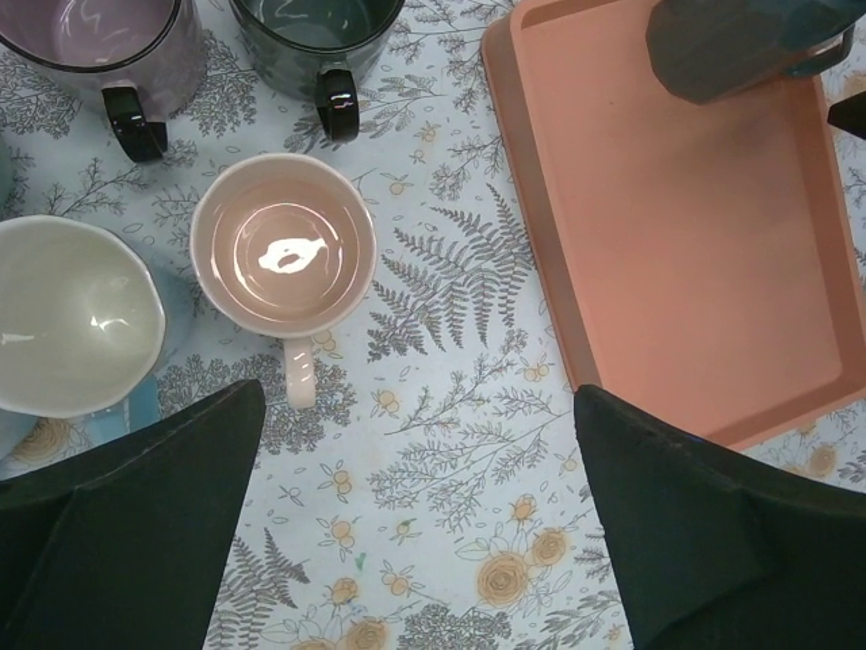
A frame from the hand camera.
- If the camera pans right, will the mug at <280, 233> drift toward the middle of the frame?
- No
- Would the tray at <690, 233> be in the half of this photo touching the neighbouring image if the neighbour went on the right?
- Yes
